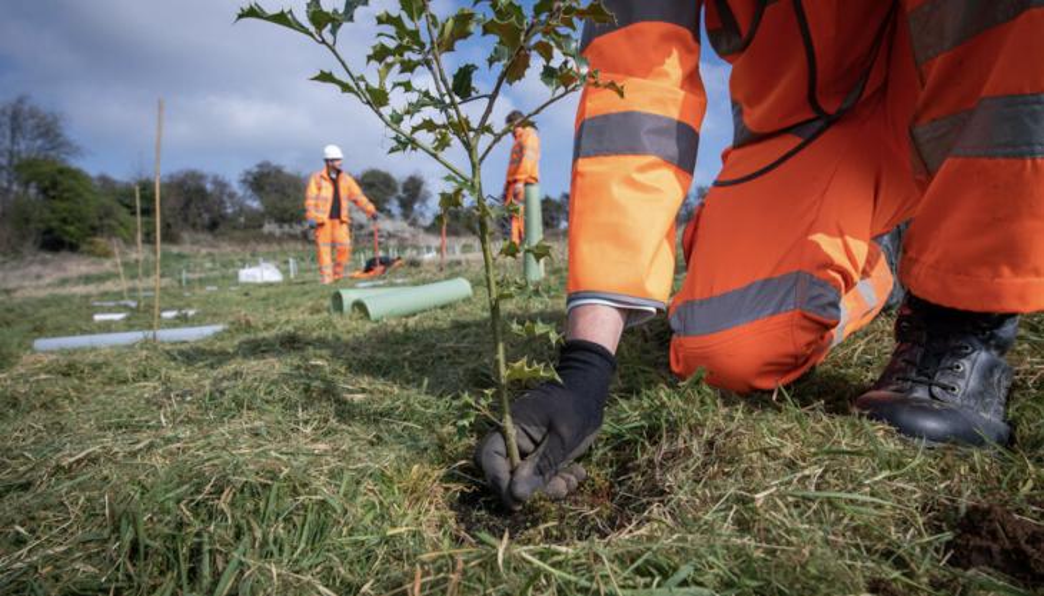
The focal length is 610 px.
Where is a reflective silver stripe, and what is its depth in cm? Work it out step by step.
Position in the image: (758, 303)
Edge pixels: (671, 320), (837, 290)
Apparent size = √((837 - 671)² + (320 - 290)²) = 169 px
Actual size ≈ 25.3 cm
Depth = focal length · actual size / apparent size = 610 · 25.3 / 169 = 91.3 cm
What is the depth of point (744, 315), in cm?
91.3
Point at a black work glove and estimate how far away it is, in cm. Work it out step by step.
Position in the image: (552, 428)
Edge pixels: (504, 503), (604, 348)
Apparent size = √((604 - 504)² + (503 - 348)²) = 184 px
Actual size ≈ 21.6 cm
Depth = focal length · actual size / apparent size = 610 · 21.6 / 184 = 71.6 cm
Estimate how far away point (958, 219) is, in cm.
74.3
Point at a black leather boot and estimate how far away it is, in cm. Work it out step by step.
Position in the image: (946, 375)
Edge pixels: (903, 433), (991, 313)
Apparent size = √((991 - 903)² + (433 - 313)²) = 149 px
Actual size ≈ 18.9 cm
Depth = focal length · actual size / apparent size = 610 · 18.9 / 149 = 77.4 cm
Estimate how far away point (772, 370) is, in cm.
86.7
